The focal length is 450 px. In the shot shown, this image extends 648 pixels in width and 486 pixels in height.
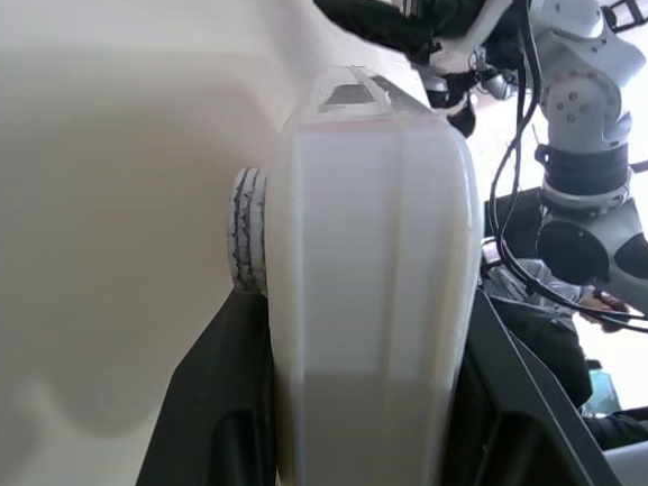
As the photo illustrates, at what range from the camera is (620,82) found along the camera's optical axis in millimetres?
284

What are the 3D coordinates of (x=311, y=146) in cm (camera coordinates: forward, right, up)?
(5.6, -0.2, 1.2)

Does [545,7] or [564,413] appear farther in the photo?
[545,7]

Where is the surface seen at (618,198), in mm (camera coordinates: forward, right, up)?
(334, 220, 34)

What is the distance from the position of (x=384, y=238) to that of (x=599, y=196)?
345mm

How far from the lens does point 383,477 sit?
2.48 inches

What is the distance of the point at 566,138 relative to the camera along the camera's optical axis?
1.039 ft

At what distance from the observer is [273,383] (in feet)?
0.20

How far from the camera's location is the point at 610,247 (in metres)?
0.35

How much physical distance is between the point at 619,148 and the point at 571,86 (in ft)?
0.20

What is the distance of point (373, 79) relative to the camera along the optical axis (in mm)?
85

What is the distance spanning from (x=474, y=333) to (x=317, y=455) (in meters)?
0.03

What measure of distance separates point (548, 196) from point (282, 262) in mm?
354

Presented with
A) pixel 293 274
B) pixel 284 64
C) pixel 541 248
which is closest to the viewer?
pixel 293 274

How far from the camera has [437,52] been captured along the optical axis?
27.7cm

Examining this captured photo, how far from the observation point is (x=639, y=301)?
1.143ft

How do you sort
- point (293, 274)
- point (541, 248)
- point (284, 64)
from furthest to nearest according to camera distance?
point (541, 248) → point (284, 64) → point (293, 274)

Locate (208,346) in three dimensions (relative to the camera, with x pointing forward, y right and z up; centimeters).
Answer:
(6.3, -1.7, -1.5)

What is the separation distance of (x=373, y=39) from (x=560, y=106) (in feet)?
0.46

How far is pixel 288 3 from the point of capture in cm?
27.2

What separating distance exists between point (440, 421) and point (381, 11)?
0.878 feet

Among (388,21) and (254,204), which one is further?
(388,21)

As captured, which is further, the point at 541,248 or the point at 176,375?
the point at 541,248
